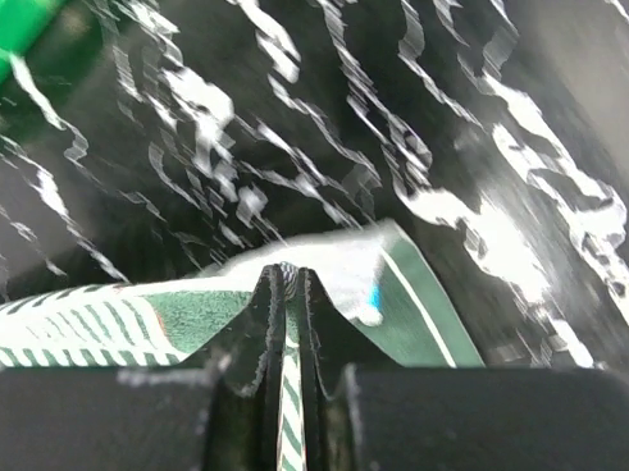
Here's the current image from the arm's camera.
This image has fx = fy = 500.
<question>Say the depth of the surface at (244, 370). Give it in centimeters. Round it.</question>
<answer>roughly 8 cm</answer>
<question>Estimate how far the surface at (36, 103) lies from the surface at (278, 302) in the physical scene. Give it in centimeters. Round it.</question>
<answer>roughly 26 cm</answer>
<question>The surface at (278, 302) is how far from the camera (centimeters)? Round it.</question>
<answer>roughly 11 cm</answer>
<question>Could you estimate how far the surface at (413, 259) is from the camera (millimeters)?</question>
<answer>roughly 278 mm</answer>
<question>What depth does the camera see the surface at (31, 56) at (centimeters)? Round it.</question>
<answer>roughly 29 cm</answer>
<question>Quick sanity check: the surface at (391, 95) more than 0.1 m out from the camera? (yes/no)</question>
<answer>yes</answer>
